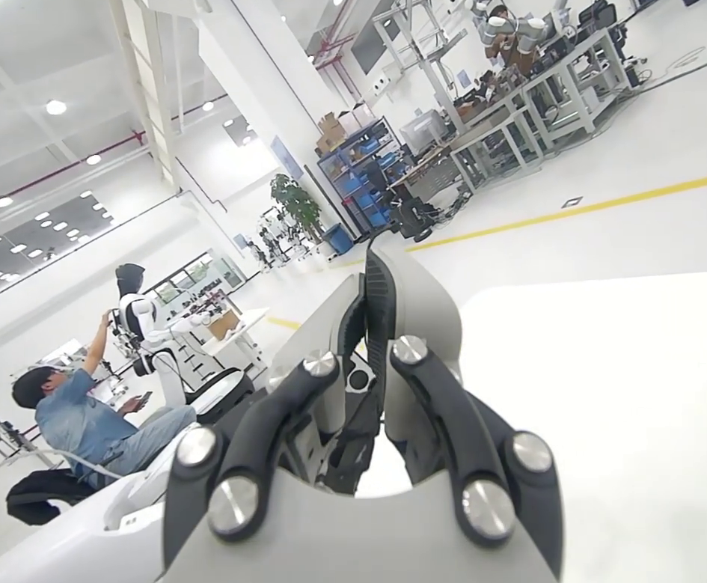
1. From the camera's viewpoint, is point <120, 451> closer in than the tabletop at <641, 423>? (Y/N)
N
